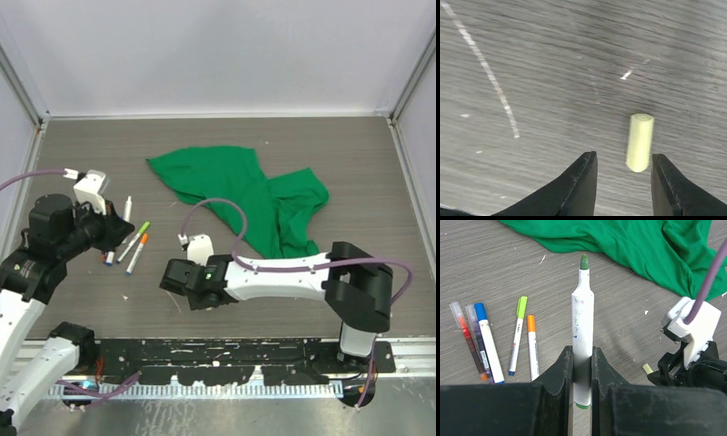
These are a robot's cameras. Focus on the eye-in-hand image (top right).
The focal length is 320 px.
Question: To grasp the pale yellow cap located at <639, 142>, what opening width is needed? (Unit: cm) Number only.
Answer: 1.4

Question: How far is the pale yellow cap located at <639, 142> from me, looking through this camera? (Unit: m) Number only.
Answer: 0.176

